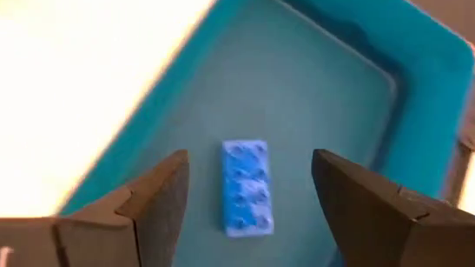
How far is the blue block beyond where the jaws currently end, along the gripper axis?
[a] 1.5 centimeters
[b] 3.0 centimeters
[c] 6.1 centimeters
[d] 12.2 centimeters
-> c
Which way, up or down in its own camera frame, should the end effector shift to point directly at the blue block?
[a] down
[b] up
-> a
